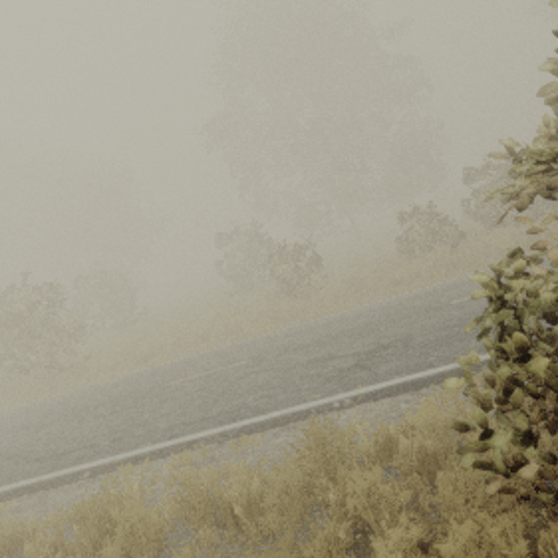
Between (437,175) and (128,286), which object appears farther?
(437,175)

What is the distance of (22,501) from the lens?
9.26 metres

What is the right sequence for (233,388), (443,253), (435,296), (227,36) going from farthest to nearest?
1. (227,36)
2. (443,253)
3. (435,296)
4. (233,388)

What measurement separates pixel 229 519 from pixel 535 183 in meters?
4.16

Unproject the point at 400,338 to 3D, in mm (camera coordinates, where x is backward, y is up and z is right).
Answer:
(-10813, -958, 2016)

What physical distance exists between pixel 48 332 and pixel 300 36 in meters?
22.6

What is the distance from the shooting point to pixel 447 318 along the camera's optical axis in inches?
437

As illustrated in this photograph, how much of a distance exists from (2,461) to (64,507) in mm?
3238

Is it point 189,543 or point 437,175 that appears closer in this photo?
point 189,543

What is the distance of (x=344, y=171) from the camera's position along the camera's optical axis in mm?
34790

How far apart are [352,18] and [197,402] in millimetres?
31357

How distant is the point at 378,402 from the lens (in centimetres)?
864

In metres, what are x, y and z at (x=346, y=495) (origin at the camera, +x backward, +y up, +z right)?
(-5.67, -1.84, 0.57)

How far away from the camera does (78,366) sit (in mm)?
21010

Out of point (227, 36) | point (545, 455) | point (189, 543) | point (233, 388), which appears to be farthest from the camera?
point (227, 36)

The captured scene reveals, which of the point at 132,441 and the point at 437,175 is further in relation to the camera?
the point at 437,175

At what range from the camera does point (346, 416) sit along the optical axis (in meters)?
8.52

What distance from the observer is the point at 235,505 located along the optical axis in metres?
6.06

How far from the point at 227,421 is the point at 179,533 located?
284 centimetres

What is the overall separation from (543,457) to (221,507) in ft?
10.5
